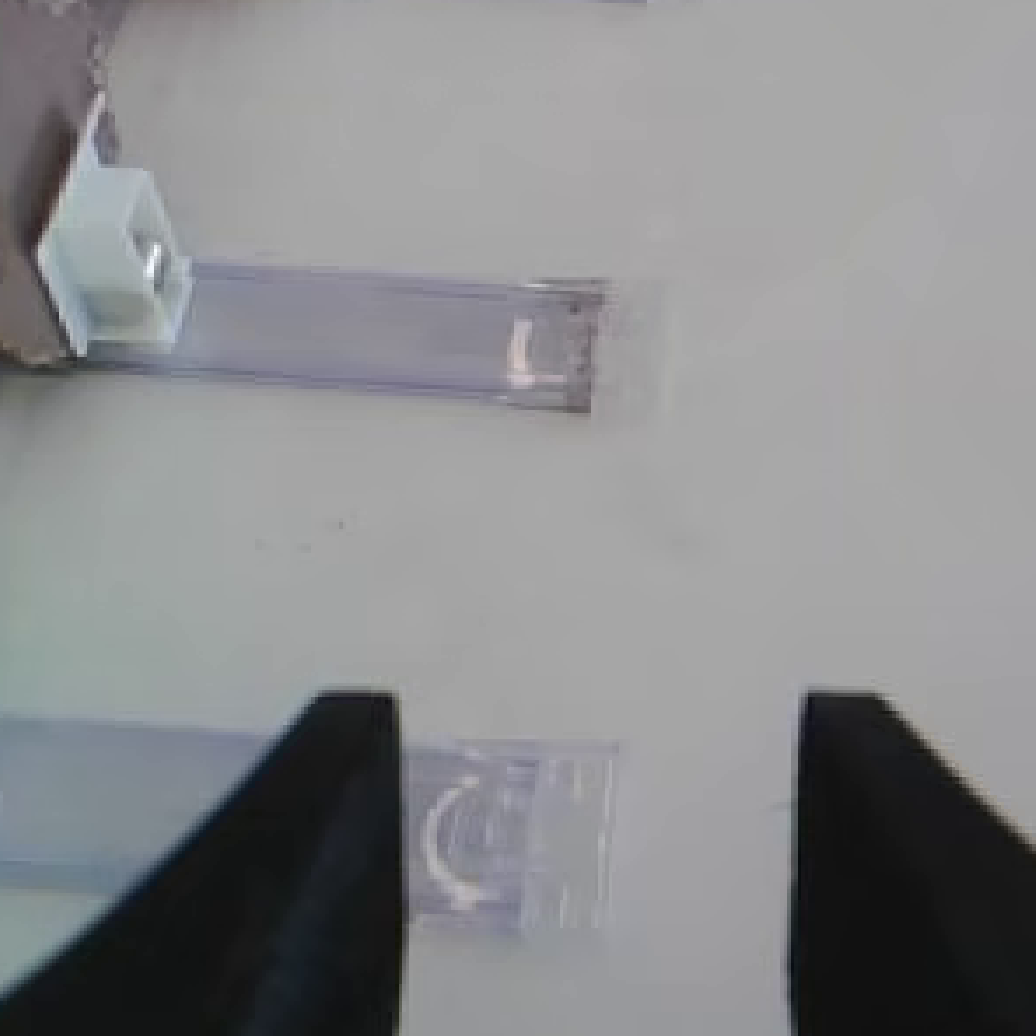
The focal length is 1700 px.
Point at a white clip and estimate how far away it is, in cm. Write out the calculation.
Position in the image: (113, 264)
Edge pixels: (36, 262), (162, 210)
Apparent span = sqrt((162 - 36)^2 + (262 - 210)^2) = 136 px
Actual span ≈ 2.9 cm
Distance from the camera = focal length * actual span / apparent span = 1700 * 2.9 / 136 = 36.2 cm
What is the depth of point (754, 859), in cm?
30.9
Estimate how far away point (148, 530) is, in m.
0.348
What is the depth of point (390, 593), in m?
0.341
